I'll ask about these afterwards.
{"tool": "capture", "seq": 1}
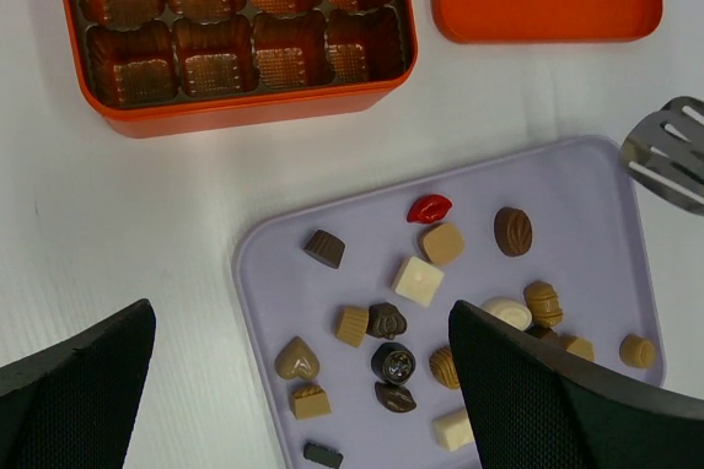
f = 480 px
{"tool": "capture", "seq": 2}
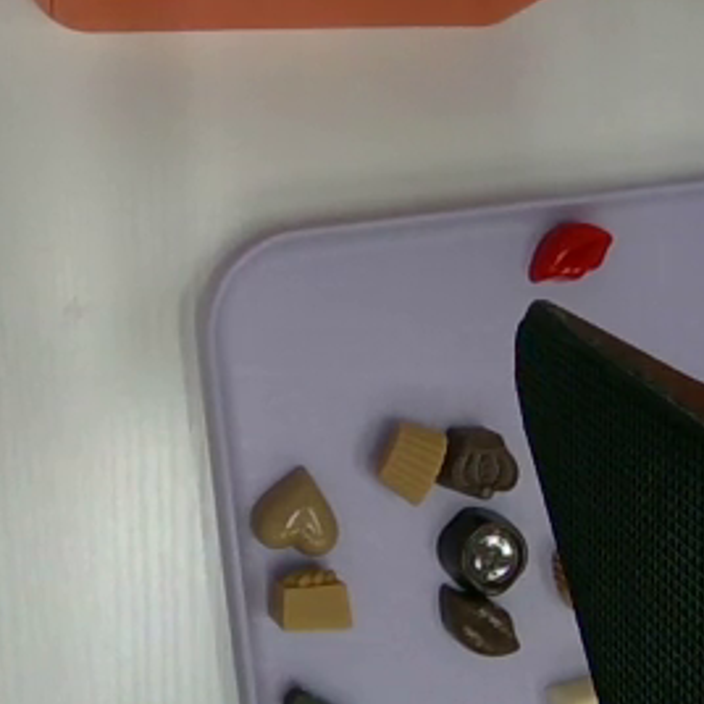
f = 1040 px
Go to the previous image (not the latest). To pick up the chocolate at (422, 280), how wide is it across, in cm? Something like 2.9 centimeters.
